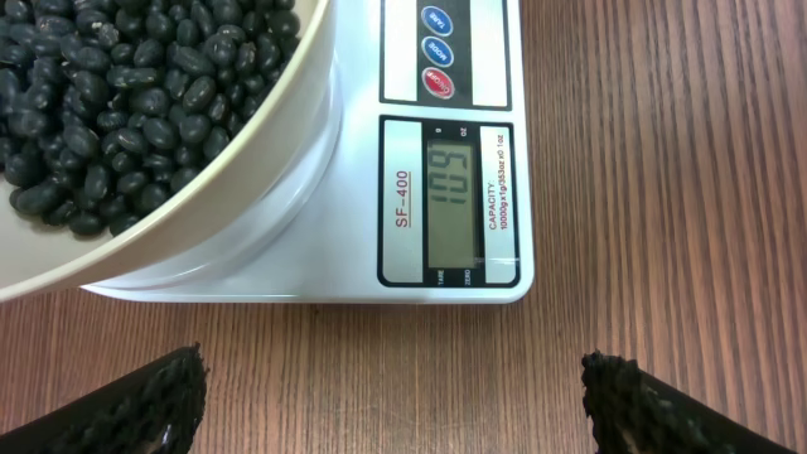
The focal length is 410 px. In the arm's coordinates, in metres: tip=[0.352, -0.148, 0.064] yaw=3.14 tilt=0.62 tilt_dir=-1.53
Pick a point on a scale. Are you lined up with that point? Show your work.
Scale: at (391, 222)
Spot straight below the gripper: (407, 338)
Error right in the picture ≈ -0.006 m
Error up in the picture ≈ 0.045 m
Picture right, in the arm's axes = (cos(yaw), sin(yaw)) = (cos(3.14), sin(3.14)) = (-1.000, 0.002)
Picture up, in the arm's axes = (-sin(yaw), cos(yaw)) = (-0.002, -1.000)
Move = error right · picture right + error up · picture up = -0.006 · (-1.000, 0.002) + 0.045 · (-0.002, -1.000) = (0.006, -0.045) m
Goal = tip + move = (0.352, -0.148) + (0.006, -0.045) = (0.358, -0.193) m
Distance to move = √(0.006² + (-0.045)²) = 0.045 m
Lined up (within 0.02 m)? 0.045 ≥ 0.02, so no
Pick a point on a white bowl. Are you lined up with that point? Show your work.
White bowl: at (43, 254)
Spot straight below the gripper: (407, 338)
Error right in the picture ≈ -0.112 m
Error up in the picture ≈ 0.030 m
Picture right, in the arm's axes = (cos(yaw), sin(yaw)) = (cos(3.14), sin(3.14)) = (-1.000, 0.002)
Picture up, in the arm's axes = (-sin(yaw), cos(yaw)) = (-0.002, -1.000)
Move = error right · picture right + error up · picture up = -0.112 · (-1.000, 0.002) + 0.030 · (-0.002, -1.000) = (0.112, -0.030) m
Goal = tip + move = (0.352, -0.148) + (0.112, -0.030) = (0.464, -0.178) m
Distance to move = √(0.112² + (-0.030)²) = 0.116 m
Lined up (within 0.02 m)? 0.116 ≥ 0.02, so no
